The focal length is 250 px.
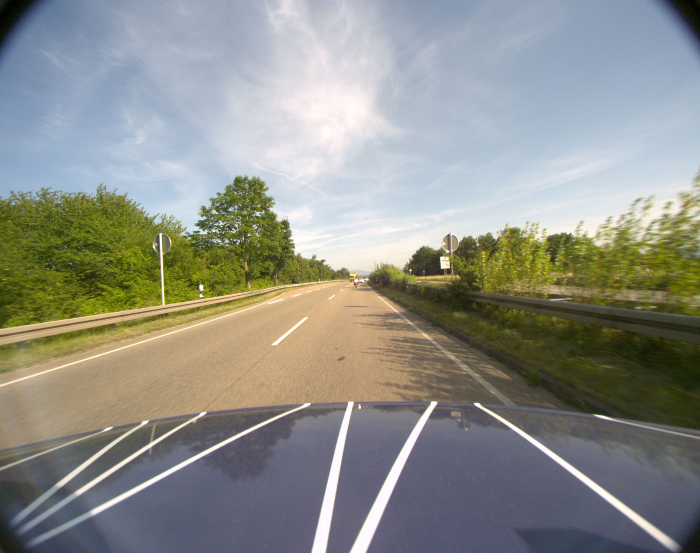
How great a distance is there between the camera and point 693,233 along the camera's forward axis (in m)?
2.74

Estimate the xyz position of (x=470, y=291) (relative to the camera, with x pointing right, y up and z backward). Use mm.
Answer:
(3803, -396, -7861)

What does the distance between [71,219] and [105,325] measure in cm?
2628

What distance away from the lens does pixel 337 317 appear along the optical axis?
10.1 m

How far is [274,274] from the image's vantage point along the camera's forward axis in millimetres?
36776

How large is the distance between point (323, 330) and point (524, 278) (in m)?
5.51

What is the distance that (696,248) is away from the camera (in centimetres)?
272

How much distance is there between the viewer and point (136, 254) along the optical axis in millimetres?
14914

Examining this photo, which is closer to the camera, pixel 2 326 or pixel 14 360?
pixel 14 360

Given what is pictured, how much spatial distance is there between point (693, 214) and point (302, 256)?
52.4m

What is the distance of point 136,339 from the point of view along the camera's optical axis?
7139 mm

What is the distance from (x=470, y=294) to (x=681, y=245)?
473 centimetres

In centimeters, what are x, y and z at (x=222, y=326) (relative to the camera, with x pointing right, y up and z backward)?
(-476, -173, -909)

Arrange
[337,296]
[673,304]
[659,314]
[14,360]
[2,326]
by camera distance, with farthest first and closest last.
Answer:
[337,296] → [2,326] → [14,360] → [659,314] → [673,304]

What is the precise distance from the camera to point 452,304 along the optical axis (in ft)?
28.0

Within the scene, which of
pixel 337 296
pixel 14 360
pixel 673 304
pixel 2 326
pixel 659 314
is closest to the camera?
pixel 673 304

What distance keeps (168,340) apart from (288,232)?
30152 millimetres

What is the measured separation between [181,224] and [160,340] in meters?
30.9

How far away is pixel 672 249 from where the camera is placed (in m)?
3.05

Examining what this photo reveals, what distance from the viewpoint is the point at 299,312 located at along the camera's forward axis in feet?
40.2

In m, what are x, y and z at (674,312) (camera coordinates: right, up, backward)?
(4.06, -0.42, -3.09)

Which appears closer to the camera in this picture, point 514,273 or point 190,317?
point 514,273

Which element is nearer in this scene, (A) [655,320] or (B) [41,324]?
(A) [655,320]
